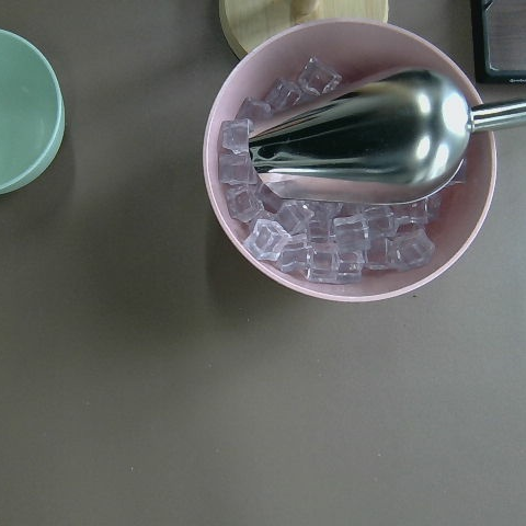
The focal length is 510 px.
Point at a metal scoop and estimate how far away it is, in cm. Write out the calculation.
Position in the image: (384, 141)
Edges: (404, 70), (439, 188)
Span in pixels = sqrt((439 - 404)^2 + (188 - 70)^2) = 123 px
Real span ≈ 8.2 cm
Distance from the camera = focal length * real span / span in pixels = 510 * 8.2 / 123 = 34.0 cm
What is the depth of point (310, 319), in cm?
42.4
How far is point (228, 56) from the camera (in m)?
0.452
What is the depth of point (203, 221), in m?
0.434
